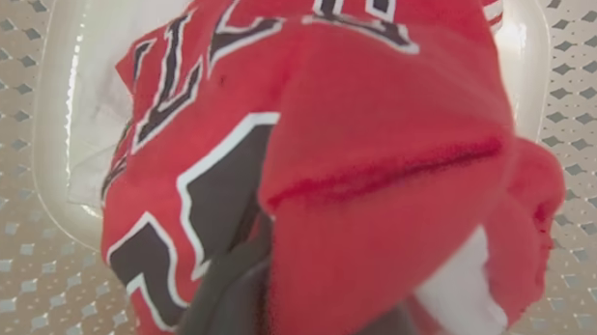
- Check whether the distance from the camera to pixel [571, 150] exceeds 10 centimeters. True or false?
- true
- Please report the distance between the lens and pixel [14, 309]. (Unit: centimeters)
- 18 centimeters
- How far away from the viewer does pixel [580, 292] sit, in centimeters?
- 22 centimeters
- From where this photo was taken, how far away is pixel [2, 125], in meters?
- 0.20 meters
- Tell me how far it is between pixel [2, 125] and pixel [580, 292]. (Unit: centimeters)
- 27 centimeters
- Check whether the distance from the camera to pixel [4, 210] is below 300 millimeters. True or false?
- true
